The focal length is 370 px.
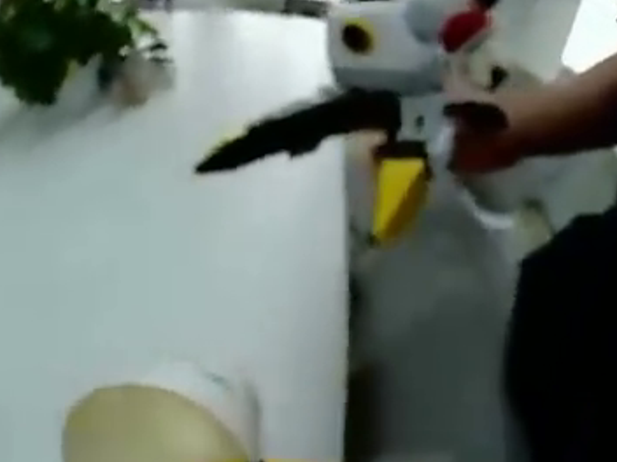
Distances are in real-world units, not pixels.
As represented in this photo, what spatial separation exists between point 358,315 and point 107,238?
1.039ft

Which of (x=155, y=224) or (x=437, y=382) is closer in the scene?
(x=437, y=382)

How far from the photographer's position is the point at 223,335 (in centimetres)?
35.0

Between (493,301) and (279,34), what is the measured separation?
1.31 metres

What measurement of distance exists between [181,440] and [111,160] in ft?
1.85

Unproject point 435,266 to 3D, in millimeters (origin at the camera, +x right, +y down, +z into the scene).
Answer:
(130, 32, 364)

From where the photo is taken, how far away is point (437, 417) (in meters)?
0.27

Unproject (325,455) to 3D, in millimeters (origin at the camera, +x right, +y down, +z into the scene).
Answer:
(20, 191, 280)

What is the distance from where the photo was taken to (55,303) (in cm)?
33.6

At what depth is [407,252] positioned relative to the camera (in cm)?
39.9

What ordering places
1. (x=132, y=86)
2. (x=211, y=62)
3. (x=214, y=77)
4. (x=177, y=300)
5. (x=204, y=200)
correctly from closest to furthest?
(x=177, y=300), (x=204, y=200), (x=132, y=86), (x=214, y=77), (x=211, y=62)

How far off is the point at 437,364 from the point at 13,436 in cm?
40.1

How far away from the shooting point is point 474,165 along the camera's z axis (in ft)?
0.98

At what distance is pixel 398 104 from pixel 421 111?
2.1cm

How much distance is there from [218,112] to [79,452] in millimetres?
692

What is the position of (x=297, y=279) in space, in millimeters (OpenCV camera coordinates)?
(-13, 54, 420)

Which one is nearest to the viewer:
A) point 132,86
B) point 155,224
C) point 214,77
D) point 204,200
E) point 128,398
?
point 128,398

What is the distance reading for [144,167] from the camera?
0.54m

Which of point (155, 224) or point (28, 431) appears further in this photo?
point (155, 224)

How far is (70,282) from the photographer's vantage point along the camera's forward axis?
1.180ft

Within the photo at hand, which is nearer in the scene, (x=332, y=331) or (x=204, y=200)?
(x=332, y=331)

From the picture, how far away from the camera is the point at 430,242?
1.237 feet

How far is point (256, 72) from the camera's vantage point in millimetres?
907
